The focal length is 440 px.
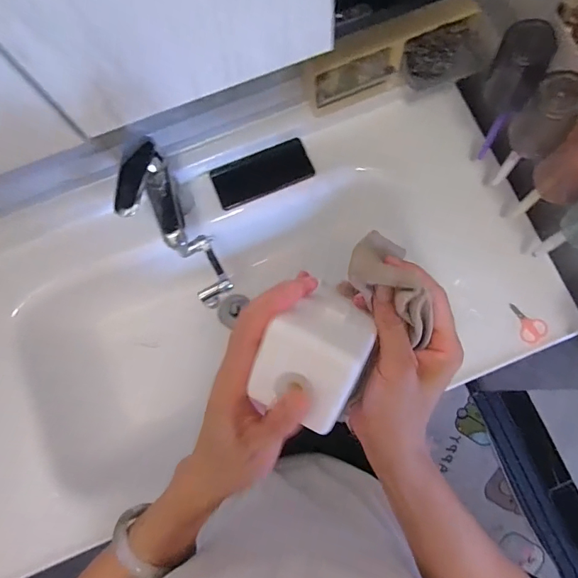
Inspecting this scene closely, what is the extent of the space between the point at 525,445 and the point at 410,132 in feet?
3.503

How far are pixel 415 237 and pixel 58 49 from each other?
0.573m

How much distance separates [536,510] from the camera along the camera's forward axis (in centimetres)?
123.6

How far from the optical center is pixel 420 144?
2.378 feet

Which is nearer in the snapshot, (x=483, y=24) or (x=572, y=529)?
(x=483, y=24)

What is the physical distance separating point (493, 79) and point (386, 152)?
24.4 centimetres

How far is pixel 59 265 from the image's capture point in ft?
2.468

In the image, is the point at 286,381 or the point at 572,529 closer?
the point at 286,381

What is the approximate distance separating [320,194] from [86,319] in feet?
1.482

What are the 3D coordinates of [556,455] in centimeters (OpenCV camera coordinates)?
(83.2, 51.3, 125.1)

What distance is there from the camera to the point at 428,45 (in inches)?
23.66

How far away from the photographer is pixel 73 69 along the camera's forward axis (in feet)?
1.157

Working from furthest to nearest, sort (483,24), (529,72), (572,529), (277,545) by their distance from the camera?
(572,529)
(483,24)
(529,72)
(277,545)

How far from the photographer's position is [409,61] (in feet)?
2.042

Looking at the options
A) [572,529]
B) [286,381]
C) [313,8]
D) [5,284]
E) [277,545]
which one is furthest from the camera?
[572,529]

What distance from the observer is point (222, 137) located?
702 millimetres

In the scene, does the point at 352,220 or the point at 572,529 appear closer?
the point at 352,220

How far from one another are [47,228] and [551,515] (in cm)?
149.5

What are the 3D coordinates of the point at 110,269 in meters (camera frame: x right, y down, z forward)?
(-0.294, -0.031, 0.779)

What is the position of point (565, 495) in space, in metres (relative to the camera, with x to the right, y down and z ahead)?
(0.846, 0.625, 1.222)

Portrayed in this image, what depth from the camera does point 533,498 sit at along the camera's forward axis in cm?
124.4

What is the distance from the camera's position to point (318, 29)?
0.394 metres

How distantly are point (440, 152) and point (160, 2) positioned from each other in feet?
1.707
